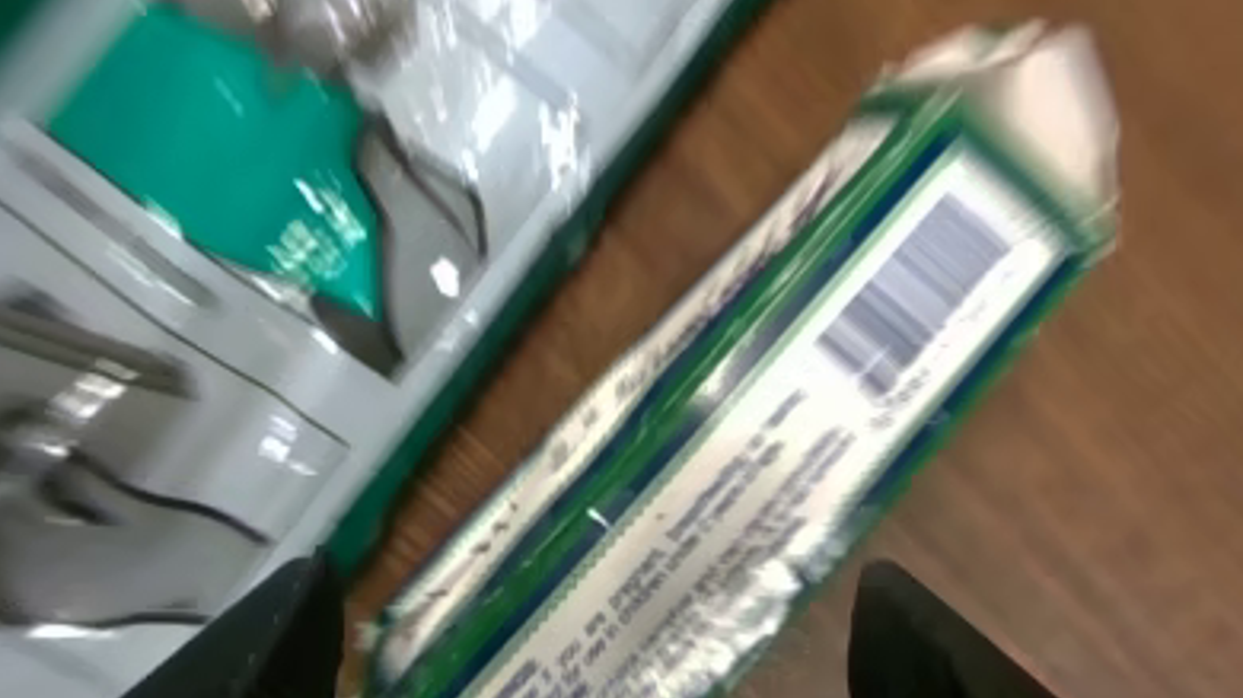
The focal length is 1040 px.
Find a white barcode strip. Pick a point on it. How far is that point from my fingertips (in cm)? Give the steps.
Where the fingertips would meet: pixel (594, 609), depth ≈ 9.5 cm
White barcode strip: pixel (913, 294), depth ≈ 10.9 cm
Forward = object depth - fingertip depth = 10.9 - 9.5 = 1.4 cm
Right of the fingertips ≈ 3.3 cm
Down from the fingertips ≈ -2.8 cm
Distance = √(forward² + right² + down²) = √(1.4² + 3.3² + (-2.8)²) = 4.5 cm
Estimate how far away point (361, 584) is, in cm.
13.0
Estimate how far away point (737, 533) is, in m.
0.107
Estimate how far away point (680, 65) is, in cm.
12.6
